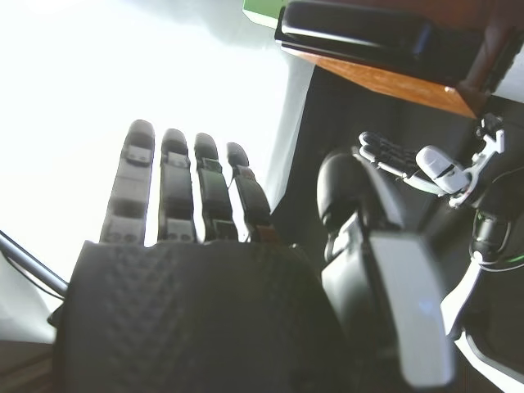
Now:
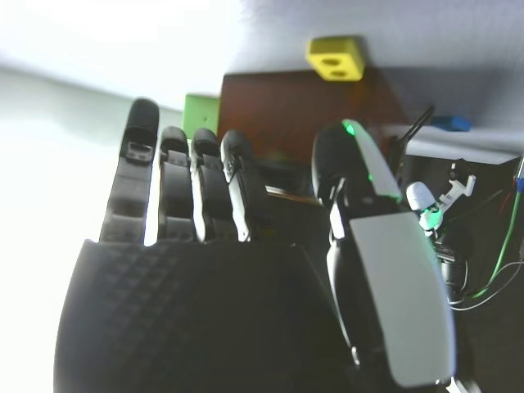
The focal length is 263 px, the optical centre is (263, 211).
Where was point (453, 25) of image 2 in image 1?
out of view
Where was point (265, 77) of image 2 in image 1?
out of view
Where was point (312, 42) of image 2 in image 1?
out of view
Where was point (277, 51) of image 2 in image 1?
out of view
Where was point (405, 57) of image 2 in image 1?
out of view
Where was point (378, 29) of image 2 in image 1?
out of view
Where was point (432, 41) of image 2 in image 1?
out of view
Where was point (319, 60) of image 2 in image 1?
out of view
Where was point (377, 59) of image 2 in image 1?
out of view
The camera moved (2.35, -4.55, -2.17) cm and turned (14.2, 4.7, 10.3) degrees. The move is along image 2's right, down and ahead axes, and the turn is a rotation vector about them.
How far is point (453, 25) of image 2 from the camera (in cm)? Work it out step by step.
Match in image 1: out of view, so can't triangulate
Depth by eye ≈ 10.1 cm
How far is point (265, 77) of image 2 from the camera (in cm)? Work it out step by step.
Match in image 1: out of view, so can't triangulate
Depth by eye ≈ 19.9 cm
